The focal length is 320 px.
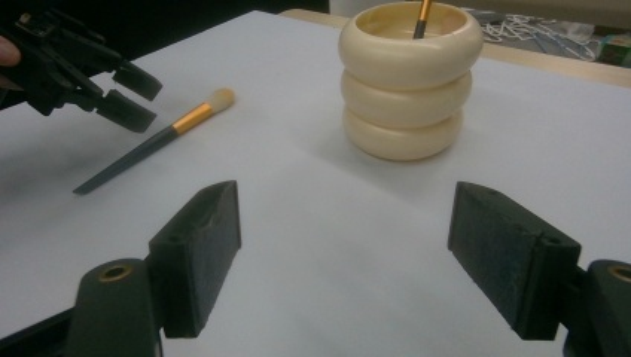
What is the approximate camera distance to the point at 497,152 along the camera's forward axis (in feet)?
0.884

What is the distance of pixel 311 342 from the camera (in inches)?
6.91

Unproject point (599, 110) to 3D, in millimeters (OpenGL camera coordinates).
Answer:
(264, 63, -299)

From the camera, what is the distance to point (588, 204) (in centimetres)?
22.2

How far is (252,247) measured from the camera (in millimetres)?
224

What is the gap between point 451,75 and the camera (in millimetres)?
218

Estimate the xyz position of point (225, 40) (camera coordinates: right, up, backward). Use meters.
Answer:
(-0.141, 0.217, -0.509)

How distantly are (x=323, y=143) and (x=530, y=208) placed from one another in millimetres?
170

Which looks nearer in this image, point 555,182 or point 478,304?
point 478,304

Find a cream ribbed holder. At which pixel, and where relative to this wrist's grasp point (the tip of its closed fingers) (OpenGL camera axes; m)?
(408, 82), offset (0.054, 0.071, -0.105)

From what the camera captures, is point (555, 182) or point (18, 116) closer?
point (555, 182)

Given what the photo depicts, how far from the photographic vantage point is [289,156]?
0.954 feet

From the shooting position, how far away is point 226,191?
0.295 ft

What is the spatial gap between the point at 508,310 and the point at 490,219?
0.021 meters

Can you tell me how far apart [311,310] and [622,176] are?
247 millimetres

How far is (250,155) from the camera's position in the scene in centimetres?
29.8

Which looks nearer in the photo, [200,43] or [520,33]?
[200,43]

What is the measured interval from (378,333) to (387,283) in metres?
0.031
